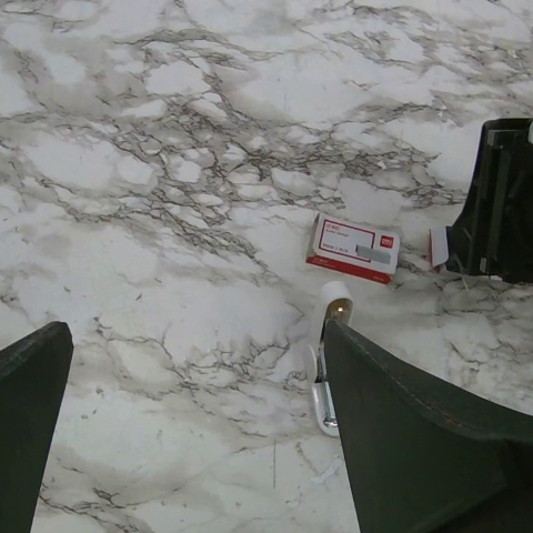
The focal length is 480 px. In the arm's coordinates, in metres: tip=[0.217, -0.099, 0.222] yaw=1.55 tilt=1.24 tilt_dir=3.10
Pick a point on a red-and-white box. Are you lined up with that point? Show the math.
Red-and-white box: pixel (354, 250)
Spot straight below the gripper: (188, 404)
Offset right in the picture: about 0.128 m
Offset up in the picture: about 0.116 m
Picture right, in the arm's axes = (cos(yaw), sin(yaw)) = (cos(1.55), sin(1.55)) = (0.021, 1.000)
Picture up, in the arm's axes = (-sin(yaw), cos(yaw)) = (-1.000, 0.021)
Move = offset right * picture right + offset up * picture up = 0.128 * (0.021, 1.000) + 0.116 * (-1.000, 0.021) = (-0.113, 0.130) m
Target = tip + move = (0.217, -0.099) + (-0.113, 0.130) = (0.104, 0.031) m
Length of the move = sqrt((-0.113)^2 + 0.130^2) = 0.172 m
Lined up (within 0.02 m)? 0.172 >= 0.02, so no
